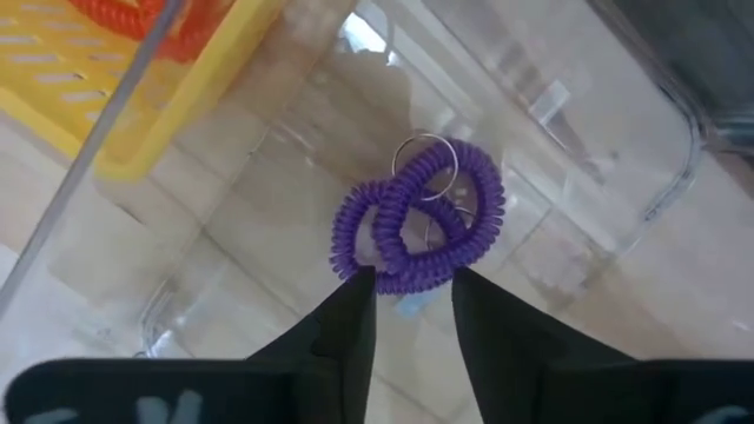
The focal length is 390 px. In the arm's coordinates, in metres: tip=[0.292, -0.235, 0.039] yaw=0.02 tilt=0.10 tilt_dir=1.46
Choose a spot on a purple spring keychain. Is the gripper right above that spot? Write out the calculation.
Purple spring keychain: pixel (417, 271)
Where the gripper would land: (409, 245)
Error right in the picture ≈ 0.003 m
Error up in the picture ≈ -0.010 m
Picture right, in the arm's axes = (cos(yaw), sin(yaw)) = (cos(0.02), sin(0.02)) = (1.000, 0.020)
Picture up, in the arm's axes = (-sin(yaw), cos(yaw)) = (-0.020, 1.000)
Move = error right · picture right + error up · picture up = 0.003 · (1.000, 0.020) + (-0.010) · (-0.020, 1.000) = (0.003, -0.010) m
Target = tip + move = (0.292, -0.235) + (0.003, -0.010) = (0.295, -0.245) m
Length of the move = √(0.003² + (-0.010)²) = 0.010 m
Lined up (within 0.02 m)? 0.010 < 0.02, so yes
